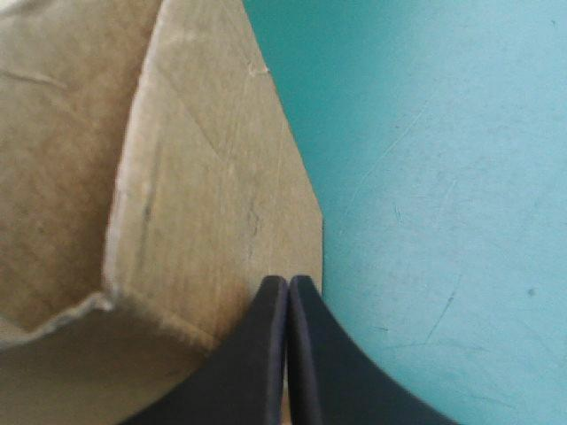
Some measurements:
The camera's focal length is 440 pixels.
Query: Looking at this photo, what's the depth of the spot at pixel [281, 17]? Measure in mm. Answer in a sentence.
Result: Looking through the camera, the spot at pixel [281, 17] is about 330 mm away.
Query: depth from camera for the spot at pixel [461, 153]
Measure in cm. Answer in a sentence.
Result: Seen from the camera, the spot at pixel [461, 153] lies at a depth of 25.5 cm.
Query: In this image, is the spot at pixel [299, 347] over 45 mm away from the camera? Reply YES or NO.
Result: YES
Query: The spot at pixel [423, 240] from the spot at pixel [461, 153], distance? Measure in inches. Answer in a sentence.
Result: Between the spot at pixel [423, 240] and the spot at pixel [461, 153], the distance is 2.2 in.
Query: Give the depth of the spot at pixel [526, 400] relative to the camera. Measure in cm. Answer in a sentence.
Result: The camera is separated from the spot at pixel [526, 400] by 20.1 cm.
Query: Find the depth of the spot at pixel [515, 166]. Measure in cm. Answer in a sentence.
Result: Looking through the camera, the spot at pixel [515, 166] is about 24.5 cm away.
